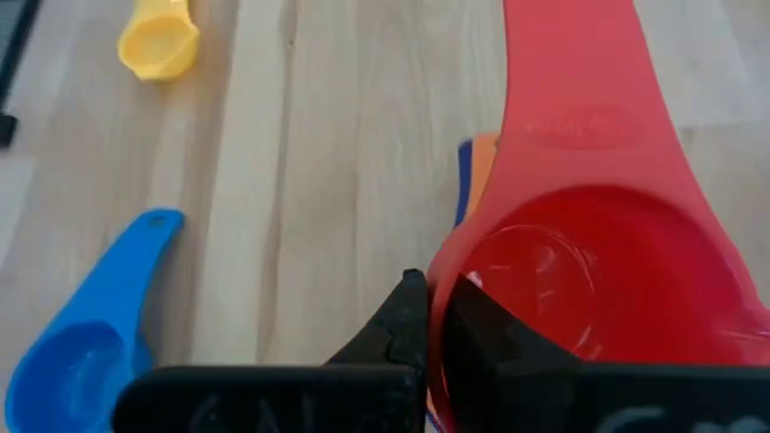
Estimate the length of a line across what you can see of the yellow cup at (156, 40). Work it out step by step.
Actual size ≈ 5.5 cm
Edge pixels: (119, 40), (197, 40)
Apparent size = 197 − 119 = 78 px
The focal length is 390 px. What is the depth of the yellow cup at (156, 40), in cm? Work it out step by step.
Distance from the camera = focal length × actual size ÷ apparent size = 390 × 5.5 ÷ 78 = 27.5 cm
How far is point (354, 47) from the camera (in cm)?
26.8
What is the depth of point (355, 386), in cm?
3.5
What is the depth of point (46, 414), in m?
0.19
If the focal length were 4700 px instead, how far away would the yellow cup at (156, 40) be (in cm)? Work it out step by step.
Distance from the camera = focal length × actual size ÷ apparent size = 4700 × 5.5 ÷ 78 = 331.4 cm
